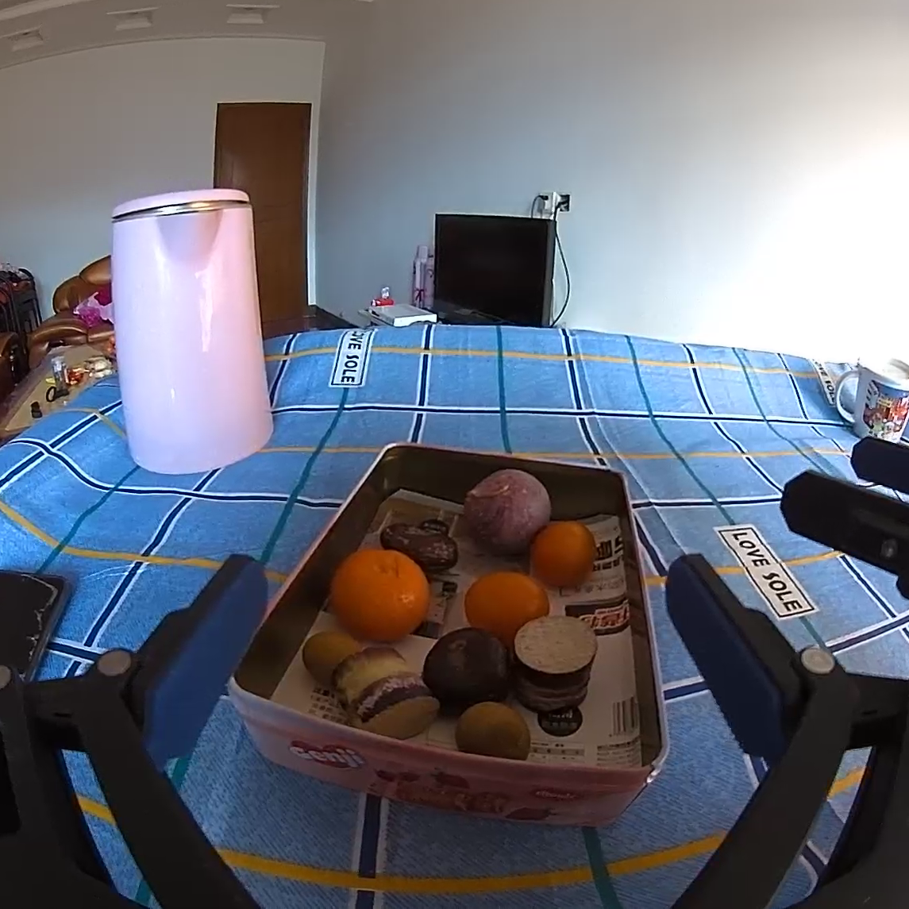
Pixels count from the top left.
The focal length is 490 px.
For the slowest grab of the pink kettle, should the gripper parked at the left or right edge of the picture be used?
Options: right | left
right
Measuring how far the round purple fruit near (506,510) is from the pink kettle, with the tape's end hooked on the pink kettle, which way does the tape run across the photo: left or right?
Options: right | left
right
